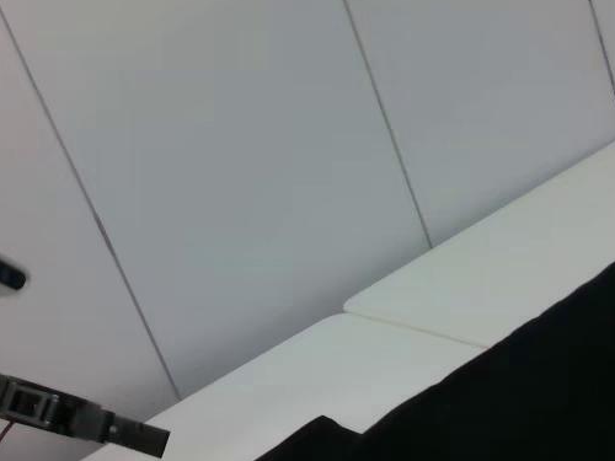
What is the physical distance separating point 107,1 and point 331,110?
30.5cm

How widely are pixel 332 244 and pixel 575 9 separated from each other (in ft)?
1.680

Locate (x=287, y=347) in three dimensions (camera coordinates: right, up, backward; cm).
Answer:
(-2.4, -13.9, -88.7)

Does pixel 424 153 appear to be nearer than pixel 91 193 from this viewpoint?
No

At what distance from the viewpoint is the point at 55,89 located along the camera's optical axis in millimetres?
828

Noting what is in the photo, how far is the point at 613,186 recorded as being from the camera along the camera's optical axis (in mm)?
981

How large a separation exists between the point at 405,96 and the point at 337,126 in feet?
0.360

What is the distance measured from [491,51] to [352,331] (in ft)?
1.542

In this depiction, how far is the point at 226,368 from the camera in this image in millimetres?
943

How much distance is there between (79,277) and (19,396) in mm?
347

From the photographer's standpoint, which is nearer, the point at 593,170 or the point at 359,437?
the point at 359,437

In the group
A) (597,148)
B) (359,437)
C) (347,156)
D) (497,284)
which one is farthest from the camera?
(597,148)

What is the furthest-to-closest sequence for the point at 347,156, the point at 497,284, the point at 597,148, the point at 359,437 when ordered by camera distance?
the point at 597,148 → the point at 347,156 → the point at 497,284 → the point at 359,437

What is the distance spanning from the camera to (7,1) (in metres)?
0.797

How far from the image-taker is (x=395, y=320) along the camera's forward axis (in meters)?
0.839

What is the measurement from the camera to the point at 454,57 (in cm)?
103.3

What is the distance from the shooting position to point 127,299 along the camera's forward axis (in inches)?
34.95

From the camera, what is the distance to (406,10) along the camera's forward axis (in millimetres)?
992

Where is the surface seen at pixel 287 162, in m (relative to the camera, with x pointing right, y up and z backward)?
(-0.026, 0.087, -0.951)

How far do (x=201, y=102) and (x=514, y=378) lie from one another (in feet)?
1.623

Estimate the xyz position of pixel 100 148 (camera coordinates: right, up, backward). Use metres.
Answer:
(-0.238, 0.095, -0.854)

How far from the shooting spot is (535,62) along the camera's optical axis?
42.91 inches

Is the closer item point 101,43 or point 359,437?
point 359,437
